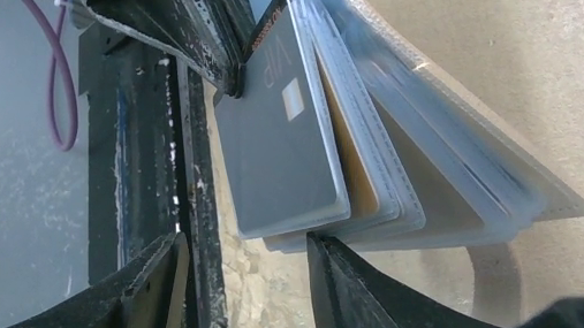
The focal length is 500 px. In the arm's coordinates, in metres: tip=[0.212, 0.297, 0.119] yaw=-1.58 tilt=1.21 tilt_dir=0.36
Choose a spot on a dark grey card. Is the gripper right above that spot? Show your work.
Dark grey card: pixel (274, 122)
Going straight down, the gripper lands at: (417, 272)
Error right in the image: about 0.018 m (as if seen from straight overhead; perspective puts the point's pixel left of the landing spot)
Error up in the image: about 0.035 m
Image right, in the arm's axes = (cos(yaw), sin(yaw)) = (cos(-1.58), sin(-1.58)) = (-0.009, -1.000)
Image up, in the arm's axes = (-sin(yaw), cos(yaw)) = (1.000, -0.009)
Move = error right * image right + error up * image up = 0.018 * (-0.009, -1.000) + 0.035 * (1.000, -0.009) = (0.035, -0.018) m
Goal = tip + move = (0.212, 0.297) + (0.035, -0.018) = (0.247, 0.279) m
Distance to move = sqrt(0.035^2 + (-0.018)^2) = 0.039 m
Lined up (within 0.02 m)? 0.039 >= 0.02, so no
